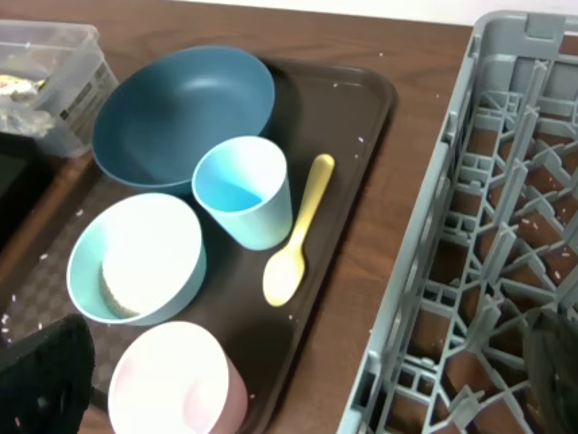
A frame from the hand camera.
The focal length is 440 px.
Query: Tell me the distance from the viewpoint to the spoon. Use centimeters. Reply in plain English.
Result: Relative to the camera, the spoon sits at a depth of 38.1 centimetres.
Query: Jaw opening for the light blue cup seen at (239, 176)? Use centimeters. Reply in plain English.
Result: A grasp on the light blue cup seen at (239, 176) requires a jaw opening of about 9.6 centimetres.
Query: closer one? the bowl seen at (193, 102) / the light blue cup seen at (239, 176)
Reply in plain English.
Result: Of the light blue cup seen at (239, 176) and the bowl seen at (193, 102), the one nearer the lens is the light blue cup.
